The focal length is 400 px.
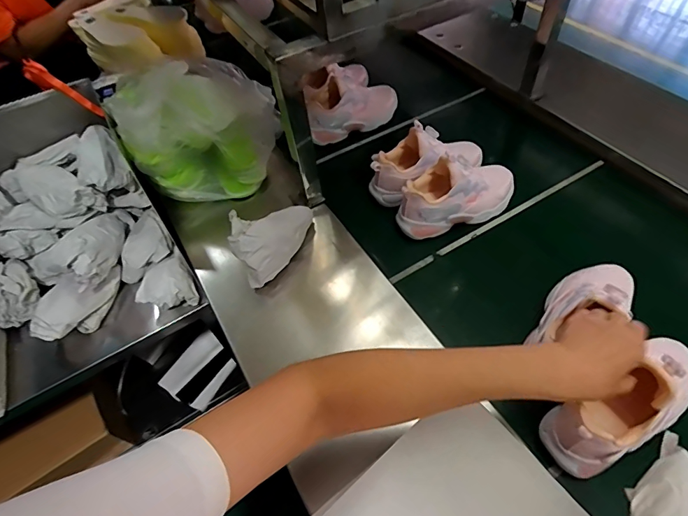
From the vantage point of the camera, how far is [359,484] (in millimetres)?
383

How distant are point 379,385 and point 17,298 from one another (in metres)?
0.610

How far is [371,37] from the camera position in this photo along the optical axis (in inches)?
21.61

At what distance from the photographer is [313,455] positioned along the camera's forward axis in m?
0.575

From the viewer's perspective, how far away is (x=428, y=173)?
2.151 feet

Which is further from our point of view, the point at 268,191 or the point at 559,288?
the point at 268,191

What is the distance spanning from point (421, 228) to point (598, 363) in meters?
0.342

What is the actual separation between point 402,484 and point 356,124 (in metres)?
0.663

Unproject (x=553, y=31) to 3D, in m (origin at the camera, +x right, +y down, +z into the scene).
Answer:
(0.384, -0.415, 0.729)

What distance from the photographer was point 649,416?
40.6 centimetres

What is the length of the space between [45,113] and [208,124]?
33.4 centimetres

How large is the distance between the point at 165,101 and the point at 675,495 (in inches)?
29.40

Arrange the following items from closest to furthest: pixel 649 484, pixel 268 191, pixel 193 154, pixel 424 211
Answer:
pixel 649 484 → pixel 424 211 → pixel 193 154 → pixel 268 191

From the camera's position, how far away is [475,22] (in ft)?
3.515

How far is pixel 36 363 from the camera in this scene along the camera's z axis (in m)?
0.634

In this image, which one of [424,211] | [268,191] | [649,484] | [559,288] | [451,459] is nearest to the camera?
[649,484]

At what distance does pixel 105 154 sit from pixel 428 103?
657 mm

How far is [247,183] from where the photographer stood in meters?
0.731

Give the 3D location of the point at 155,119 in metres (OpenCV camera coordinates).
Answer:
(-0.282, -0.208, 0.616)

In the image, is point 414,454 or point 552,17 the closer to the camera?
point 414,454

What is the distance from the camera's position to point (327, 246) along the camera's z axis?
0.829 meters

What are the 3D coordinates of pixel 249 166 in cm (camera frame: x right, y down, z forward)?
(-16.7, -16.2, 72.4)

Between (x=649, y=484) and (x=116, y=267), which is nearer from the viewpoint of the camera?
(x=649, y=484)
